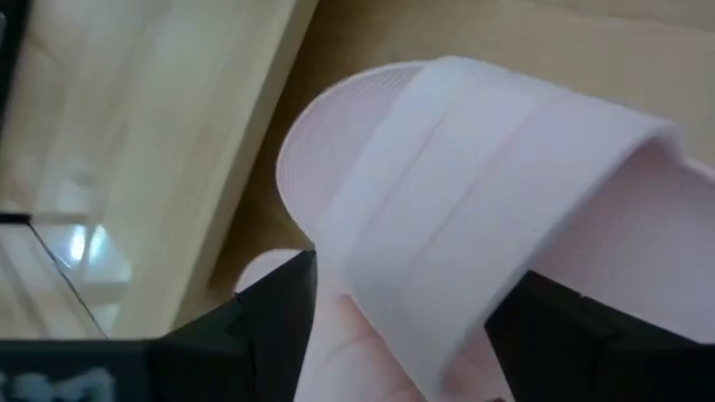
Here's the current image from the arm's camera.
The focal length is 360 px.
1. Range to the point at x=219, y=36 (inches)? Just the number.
7.9
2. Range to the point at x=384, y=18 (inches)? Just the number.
7.5
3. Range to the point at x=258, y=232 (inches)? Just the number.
8.9
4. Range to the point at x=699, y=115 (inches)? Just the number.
5.0
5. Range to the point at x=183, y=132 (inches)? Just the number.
8.3
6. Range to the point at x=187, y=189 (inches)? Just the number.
8.0
